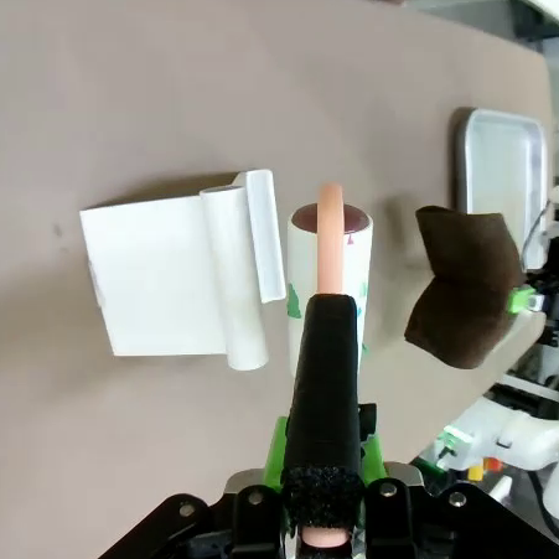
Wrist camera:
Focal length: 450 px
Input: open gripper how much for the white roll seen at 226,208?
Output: 23 mm
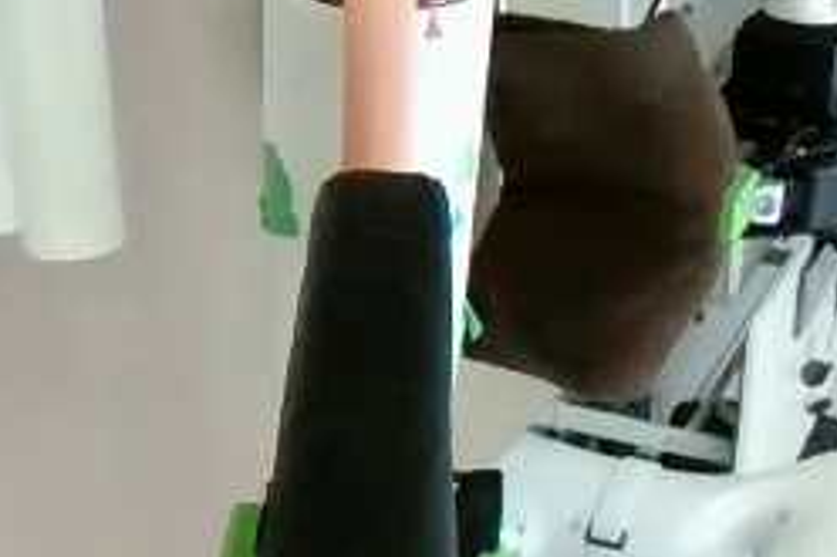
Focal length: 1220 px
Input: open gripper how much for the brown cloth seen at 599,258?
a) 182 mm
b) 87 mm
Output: b
